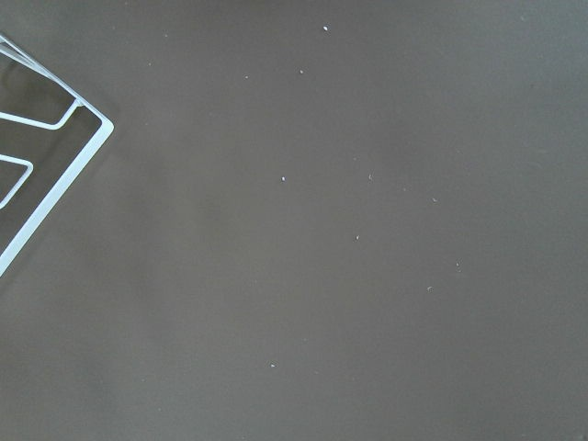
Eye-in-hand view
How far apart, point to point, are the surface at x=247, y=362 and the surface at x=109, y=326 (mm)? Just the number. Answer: 104
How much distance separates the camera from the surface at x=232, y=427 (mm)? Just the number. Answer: 304
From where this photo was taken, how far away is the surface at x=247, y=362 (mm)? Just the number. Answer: 303
